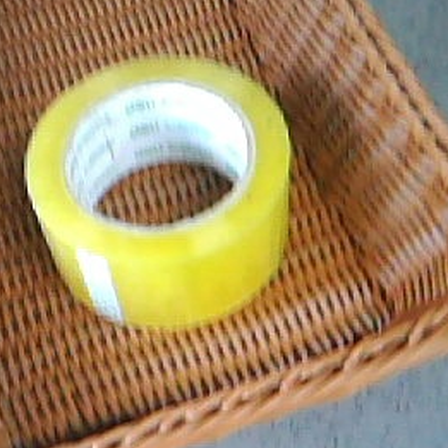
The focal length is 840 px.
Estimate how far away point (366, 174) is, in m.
0.370
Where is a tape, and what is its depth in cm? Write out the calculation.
Pixel: (139, 114)
Endpoints: (158, 59), (158, 326)
Span in pixels = 326 - 59 = 267 px
Actual span: about 11.9 cm
Distance = focal length * actual span / span in pixels = 840 * 11.9 / 267 = 37.4 cm
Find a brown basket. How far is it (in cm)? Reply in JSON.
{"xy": [2, 397], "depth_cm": 35.0}
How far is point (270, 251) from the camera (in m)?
0.350
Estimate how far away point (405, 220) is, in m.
0.352
